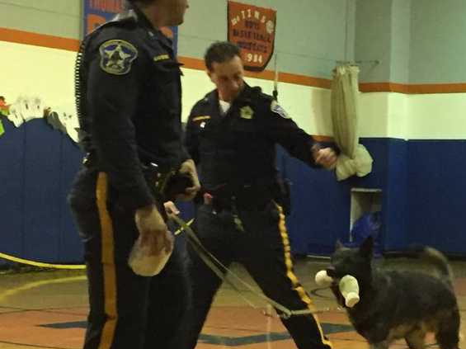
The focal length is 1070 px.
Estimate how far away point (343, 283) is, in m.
5.195
